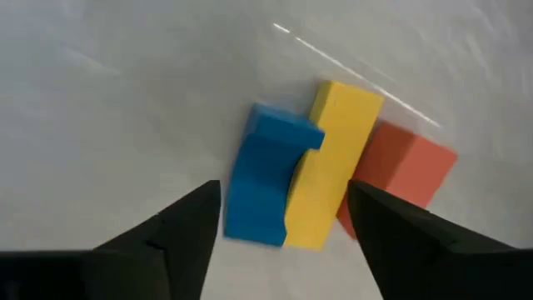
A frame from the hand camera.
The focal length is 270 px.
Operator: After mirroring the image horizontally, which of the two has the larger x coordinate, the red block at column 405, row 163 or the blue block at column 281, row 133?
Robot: The blue block.
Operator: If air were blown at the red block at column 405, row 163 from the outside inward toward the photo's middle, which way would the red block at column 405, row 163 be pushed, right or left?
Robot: Left.
